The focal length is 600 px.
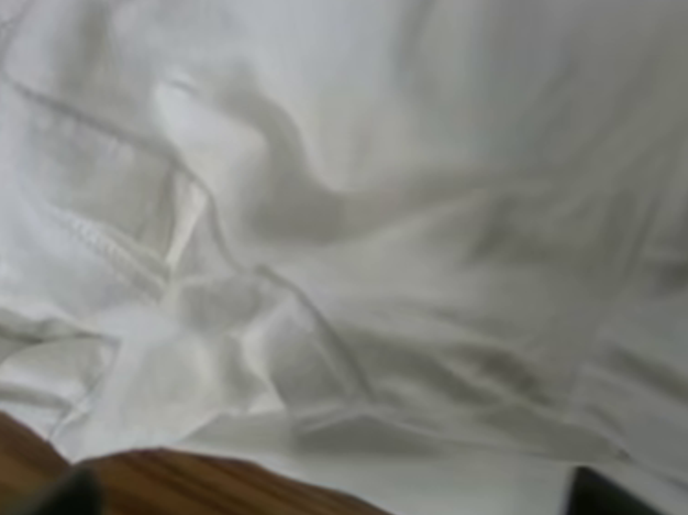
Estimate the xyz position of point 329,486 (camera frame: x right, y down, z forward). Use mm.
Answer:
(-6, 87, 221)

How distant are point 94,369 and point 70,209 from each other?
0.06m

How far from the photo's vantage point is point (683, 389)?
0.19 metres

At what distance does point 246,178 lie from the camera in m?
0.16

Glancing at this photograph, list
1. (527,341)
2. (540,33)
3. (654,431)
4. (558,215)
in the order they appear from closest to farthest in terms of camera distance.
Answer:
(540,33)
(558,215)
(527,341)
(654,431)

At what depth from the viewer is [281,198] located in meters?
0.16

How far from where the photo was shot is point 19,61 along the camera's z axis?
0.461 ft

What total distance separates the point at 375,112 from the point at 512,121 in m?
0.03

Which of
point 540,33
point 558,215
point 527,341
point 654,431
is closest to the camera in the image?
point 540,33

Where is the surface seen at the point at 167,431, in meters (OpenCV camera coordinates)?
(-0.062, 0.061, 0.206)

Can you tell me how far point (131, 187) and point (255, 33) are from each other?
5.2 centimetres

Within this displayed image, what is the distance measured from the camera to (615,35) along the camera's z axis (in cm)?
13.7

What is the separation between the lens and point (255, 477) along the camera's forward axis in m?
0.22

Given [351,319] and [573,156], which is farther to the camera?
[351,319]

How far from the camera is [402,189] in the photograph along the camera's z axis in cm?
15.7

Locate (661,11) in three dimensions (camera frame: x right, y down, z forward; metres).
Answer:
(0.070, -0.054, 0.134)

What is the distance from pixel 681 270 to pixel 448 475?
0.352 ft

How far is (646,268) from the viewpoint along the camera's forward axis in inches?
6.64

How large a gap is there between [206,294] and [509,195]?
0.294 ft

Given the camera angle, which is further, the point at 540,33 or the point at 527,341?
the point at 527,341

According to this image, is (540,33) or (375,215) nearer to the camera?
(540,33)

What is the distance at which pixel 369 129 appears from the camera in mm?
148
